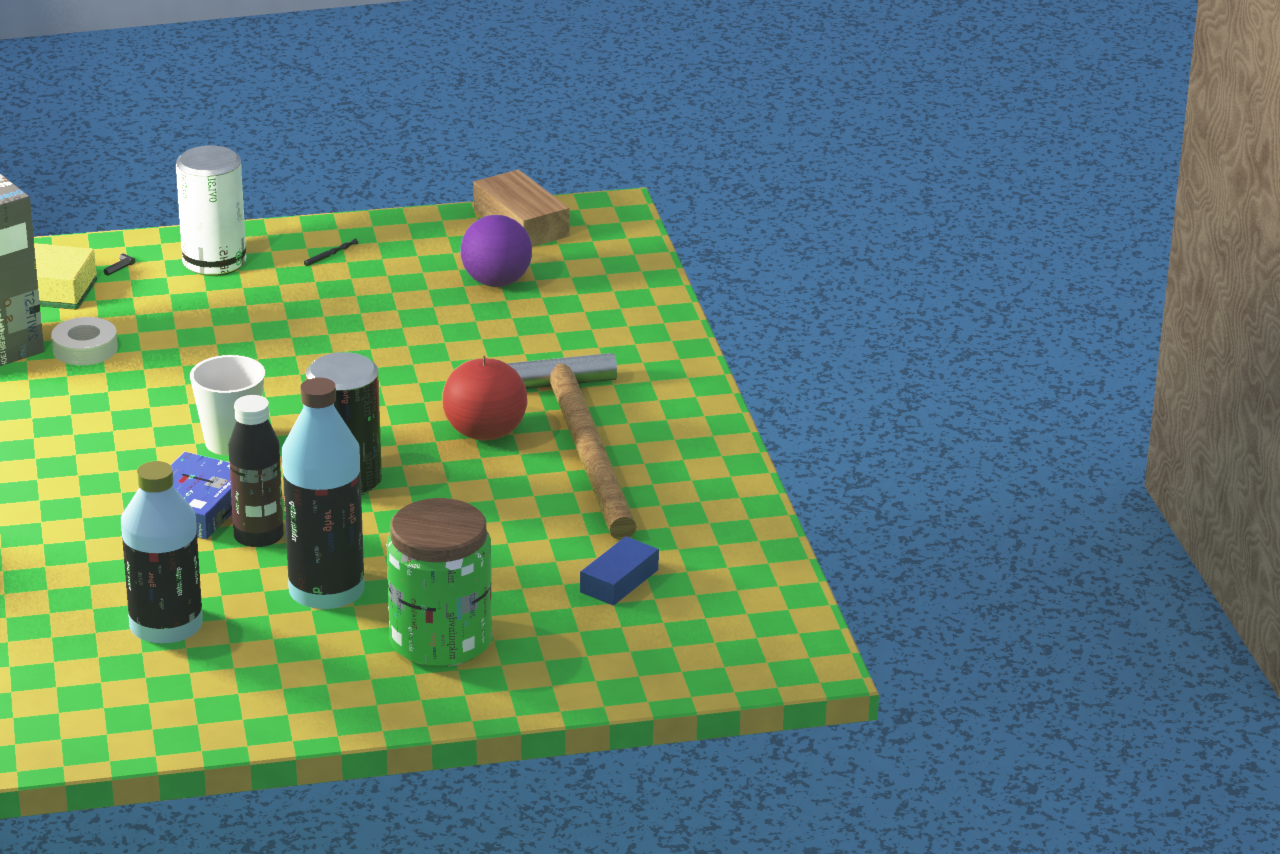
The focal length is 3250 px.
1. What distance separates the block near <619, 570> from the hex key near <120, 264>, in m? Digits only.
0.79
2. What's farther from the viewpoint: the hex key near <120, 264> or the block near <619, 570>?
hex key
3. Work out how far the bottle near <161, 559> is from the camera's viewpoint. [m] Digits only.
2.76
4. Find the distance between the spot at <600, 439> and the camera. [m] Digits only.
3.07
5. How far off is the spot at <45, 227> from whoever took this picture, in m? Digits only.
5.22
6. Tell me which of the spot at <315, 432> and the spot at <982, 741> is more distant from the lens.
spot at <982, 741>
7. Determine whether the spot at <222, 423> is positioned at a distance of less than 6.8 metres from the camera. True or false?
true
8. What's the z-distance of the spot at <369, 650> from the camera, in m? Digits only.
2.80
